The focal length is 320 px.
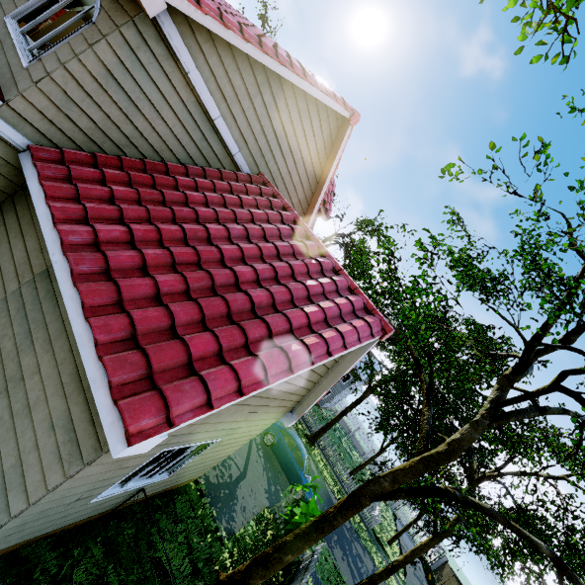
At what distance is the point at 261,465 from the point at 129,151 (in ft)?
43.5

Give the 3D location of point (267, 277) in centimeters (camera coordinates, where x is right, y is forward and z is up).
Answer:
(-45, 566, 28)

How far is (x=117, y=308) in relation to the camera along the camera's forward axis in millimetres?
4045

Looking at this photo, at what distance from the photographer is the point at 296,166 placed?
351 inches

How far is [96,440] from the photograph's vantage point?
3783 mm

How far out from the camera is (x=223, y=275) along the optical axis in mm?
5133

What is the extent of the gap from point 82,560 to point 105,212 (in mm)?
5723

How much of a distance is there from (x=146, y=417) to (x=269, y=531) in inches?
412

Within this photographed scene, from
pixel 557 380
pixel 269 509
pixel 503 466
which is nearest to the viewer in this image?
pixel 557 380

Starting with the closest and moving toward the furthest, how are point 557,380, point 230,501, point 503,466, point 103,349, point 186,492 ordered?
point 103,349 < point 557,380 < point 186,492 < point 230,501 < point 503,466

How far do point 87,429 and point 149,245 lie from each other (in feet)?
8.64

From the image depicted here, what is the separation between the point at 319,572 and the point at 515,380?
1115 cm

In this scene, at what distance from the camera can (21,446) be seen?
3.98 metres

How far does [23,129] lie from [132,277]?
3226 millimetres

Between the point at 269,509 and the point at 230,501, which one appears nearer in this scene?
the point at 230,501

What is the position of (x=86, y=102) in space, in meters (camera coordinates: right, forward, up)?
(-3.39, 5.29, 3.14)

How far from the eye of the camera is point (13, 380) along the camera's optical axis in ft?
14.3

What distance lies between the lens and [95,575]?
544 centimetres

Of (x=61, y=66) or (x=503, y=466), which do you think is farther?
(x=503, y=466)

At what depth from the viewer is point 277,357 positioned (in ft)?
14.7

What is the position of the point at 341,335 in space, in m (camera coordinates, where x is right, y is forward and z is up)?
(0.84, 5.43, -0.73)

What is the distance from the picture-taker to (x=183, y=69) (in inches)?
222

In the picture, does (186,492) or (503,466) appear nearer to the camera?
(186,492)
